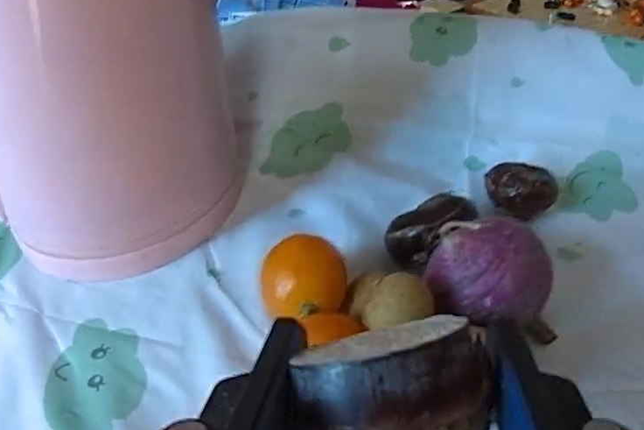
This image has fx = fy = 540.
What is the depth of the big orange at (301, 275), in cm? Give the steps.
Real span ≈ 3.3 cm
Edges: (261, 275), (346, 275)
Span in pixels = 346 − 261 = 85 px
Distance from the camera = focal length × real span ÷ span in pixels = 540 × 3.3 ÷ 85 = 21.0 cm
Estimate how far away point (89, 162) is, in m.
0.201
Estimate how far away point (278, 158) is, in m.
0.309
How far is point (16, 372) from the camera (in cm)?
17.6
